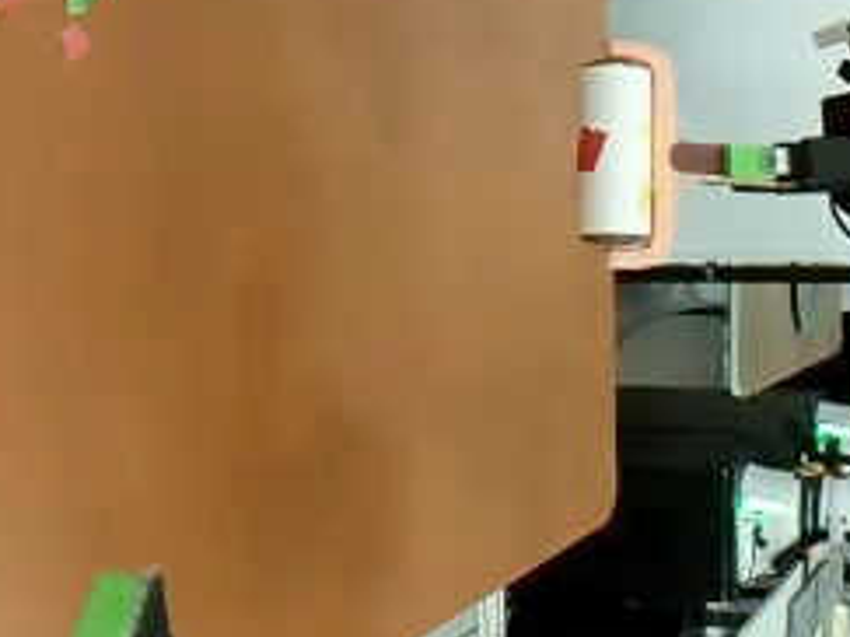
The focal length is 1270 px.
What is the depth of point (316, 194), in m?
0.742
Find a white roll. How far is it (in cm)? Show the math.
Location: (617, 89)
Endpoints: (615, 64), (615, 243)
Size in pixels = 243 − 64 = 179 px
Physical size ≈ 10.4 cm
Depth = focal length × physical size ÷ size in pixels = 1270 × 10.4 ÷ 179 = 73.8 cm
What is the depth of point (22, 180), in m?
0.521
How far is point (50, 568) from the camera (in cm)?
52.3
